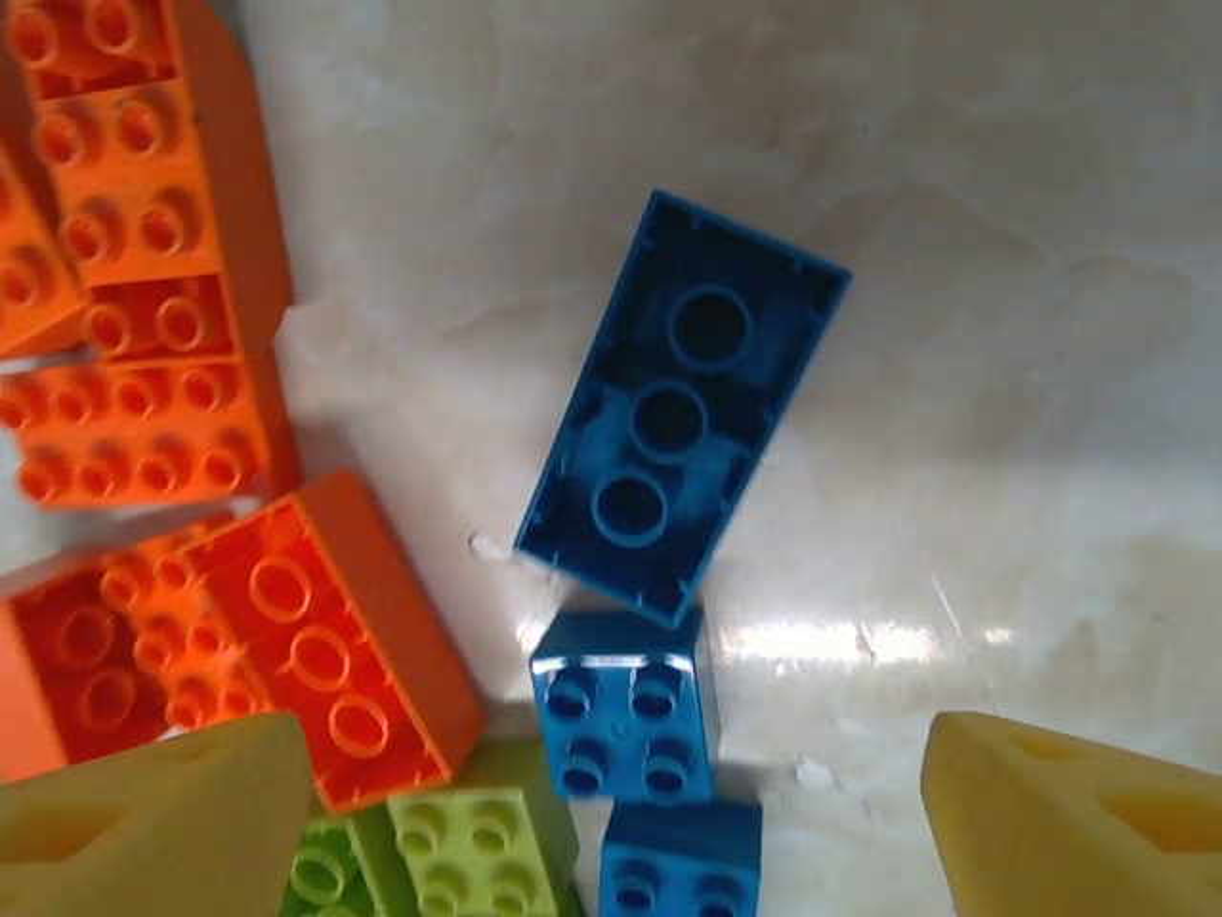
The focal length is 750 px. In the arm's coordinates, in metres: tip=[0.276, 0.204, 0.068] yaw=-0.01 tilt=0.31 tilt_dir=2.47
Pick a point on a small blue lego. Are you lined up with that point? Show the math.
Small blue lego: at (621, 703)
Going straight down, the gripper lands at: (665, 622)
Error right in the image ~ -0.009 m
Error up in the image ~ -0.020 m
Image right, in the arm's axes = (cos(yaw), sin(yaw)) = (cos(-0.01), sin(-0.01)) = (1.000, -0.010)
Image up, in the arm's axes = (-sin(yaw), cos(yaw)) = (0.010, 1.000)
Move = error right * image right + error up * image up = -0.009 * (1.000, -0.010) + (-0.020) * (0.010, 1.000) = (-0.009, -0.020) m
Target = tip + move = (0.276, 0.204) + (-0.009, -0.020) = (0.267, 0.184) m
Length of the move = sqrt((-0.009)**2 + (-0.020)**2) = 0.022 m
Lined up (within 0.02 m)? 0.022 >= 0.02, so no
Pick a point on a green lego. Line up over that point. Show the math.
Green lego: at (459, 860)
Going straight down, the gripper lands at: (665, 622)
Error right in the image ~ -0.043 m
Error up in the image ~ -0.061 m
Image right, in the arm's axes = (cos(yaw), sin(yaw)) = (cos(-0.01), sin(-0.01)) = (1.000, -0.010)
Image up, in the arm's axes = (-sin(yaw), cos(yaw)) = (0.010, 1.000)
Move = error right * image right + error up * image up = -0.043 * (1.000, -0.010) + (-0.061) * (0.010, 1.000) = (-0.044, -0.061) m
Target = tip + move = (0.276, 0.204) + (-0.044, -0.061) = (0.232, 0.143) m
Length of the move = sqrt((-0.044)**2 + (-0.061)**2) = 0.075 m
Lined up before the move (within 0.02 m)? 0.075 >= 0.02, so no
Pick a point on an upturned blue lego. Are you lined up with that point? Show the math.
Upturned blue lego: at (682, 430)
Going straight down, the gripper lands at: (665, 622)
Error right in the image ~ 0.002 m
Error up in the image ~ 0.033 m
Image right, in the arm's axes = (cos(yaw), sin(yaw)) = (cos(-0.01), sin(-0.01)) = (1.000, -0.010)
Image up, in the arm's axes = (-sin(yaw), cos(yaw)) = (0.010, 1.000)
Move = error right * image right + error up * image up = 0.002 * (1.000, -0.010) + 0.033 * (0.010, 1.000) = (0.002, 0.033) m
Target = tip + move = (0.276, 0.204) + (0.002, 0.033) = (0.278, 0.237) m
Length of the move = sqrt(0.002**2 + 0.033**2) = 0.033 m
Lined up (within 0.02 m)? 0.033 >= 0.02, so no
